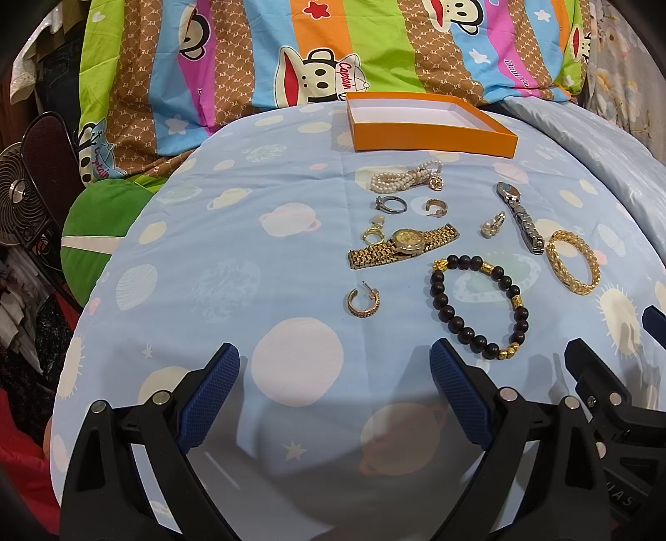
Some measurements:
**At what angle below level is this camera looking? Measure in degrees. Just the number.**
50

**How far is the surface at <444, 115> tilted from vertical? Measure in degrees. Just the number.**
87

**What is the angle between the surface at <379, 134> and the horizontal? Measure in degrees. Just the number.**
89

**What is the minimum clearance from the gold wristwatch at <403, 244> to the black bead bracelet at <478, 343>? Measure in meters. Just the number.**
0.011

